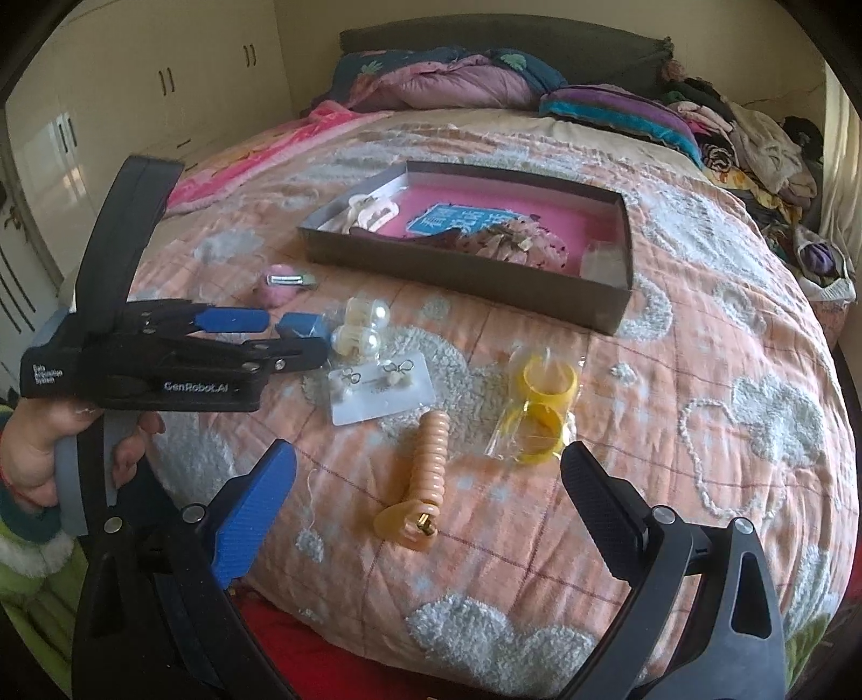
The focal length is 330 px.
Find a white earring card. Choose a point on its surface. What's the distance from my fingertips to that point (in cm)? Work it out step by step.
Where the fingertips would meet: at (431, 443), depth ≈ 12.9 cm
White earring card: at (375, 390), depth ≈ 20.5 cm
Ahead = object depth - fingertip depth = 20.5 - 12.9 = 7.6 cm
Right of the fingertips ≈ -3.4 cm
Down from the fingertips ≈ -1.3 cm
Distance = sqrt(ahead^2 + right^2 + down^2) = sqrt(7.6^2 + (-3.4)^2 + (-1.3)^2) = 8.4 cm
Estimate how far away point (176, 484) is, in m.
0.195
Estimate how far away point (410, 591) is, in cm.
13.7
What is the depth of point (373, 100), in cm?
108.5
